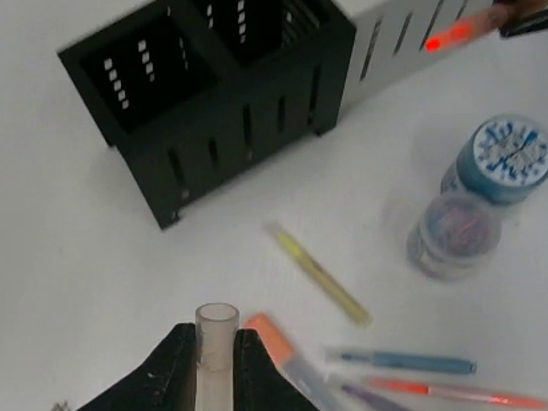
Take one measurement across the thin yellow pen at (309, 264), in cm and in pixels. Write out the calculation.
Actual size: about 12.1 cm
Endpoints: (269, 224), (368, 324)
Size in the image = sqrt((368 - 269)^2 + (324 - 224)^2) = 141 px
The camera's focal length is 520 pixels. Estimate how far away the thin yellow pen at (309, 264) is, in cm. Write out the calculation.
Depth = focal length * actual size / size in the image = 520 * 12.1 / 141 = 44.6 cm
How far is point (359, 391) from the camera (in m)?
0.41
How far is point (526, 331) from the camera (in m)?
0.42
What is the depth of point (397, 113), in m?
0.48
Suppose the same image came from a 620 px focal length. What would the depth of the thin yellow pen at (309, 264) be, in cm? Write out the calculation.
Depth = focal length * actual size / size in the image = 620 * 12.1 / 141 = 53.2 cm
